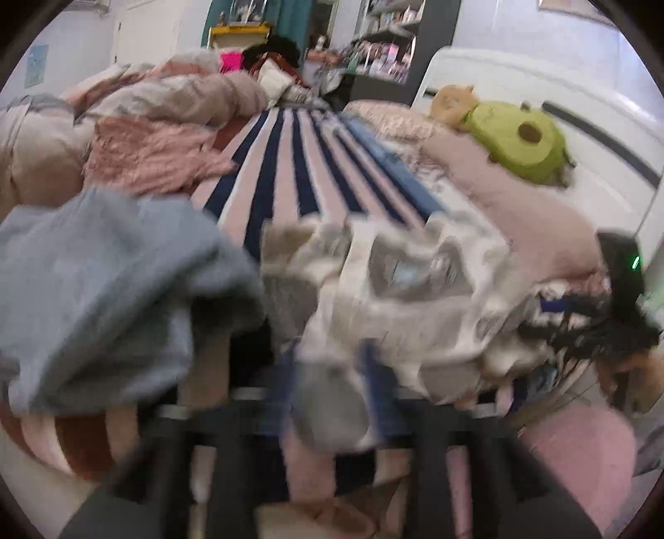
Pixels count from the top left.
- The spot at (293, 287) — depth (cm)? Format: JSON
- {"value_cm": 21.1}
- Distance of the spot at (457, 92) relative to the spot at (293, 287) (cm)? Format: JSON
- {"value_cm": 126.4}
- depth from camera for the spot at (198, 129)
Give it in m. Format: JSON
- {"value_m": 0.435}
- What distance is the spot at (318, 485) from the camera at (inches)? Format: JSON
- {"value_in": 5.2}
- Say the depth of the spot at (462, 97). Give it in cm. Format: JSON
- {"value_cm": 82.6}
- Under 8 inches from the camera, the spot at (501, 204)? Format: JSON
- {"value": false}
